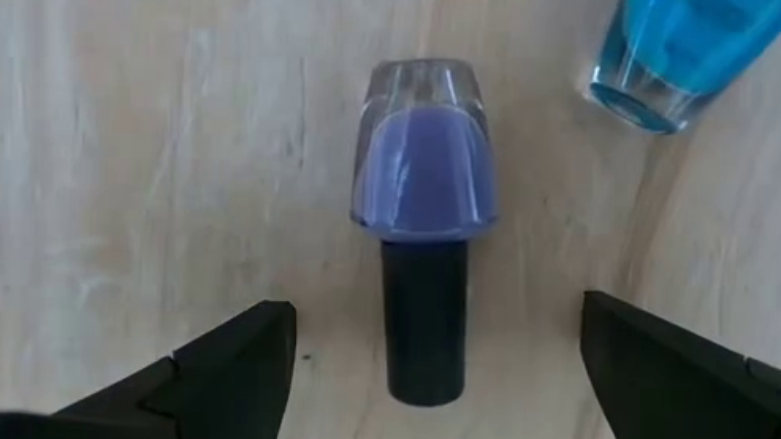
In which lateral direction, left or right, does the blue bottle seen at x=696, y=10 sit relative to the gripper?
Right
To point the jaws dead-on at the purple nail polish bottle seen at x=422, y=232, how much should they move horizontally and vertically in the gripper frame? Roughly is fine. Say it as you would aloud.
Five millimetres to the left, twenty-six millimetres up
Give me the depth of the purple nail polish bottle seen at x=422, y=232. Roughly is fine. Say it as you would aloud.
Eighty-two millimetres
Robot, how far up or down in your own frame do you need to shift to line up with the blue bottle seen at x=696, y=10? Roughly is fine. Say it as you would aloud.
Fifty-nine millimetres up
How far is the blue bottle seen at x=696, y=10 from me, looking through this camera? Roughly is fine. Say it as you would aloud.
Seventy-seven millimetres
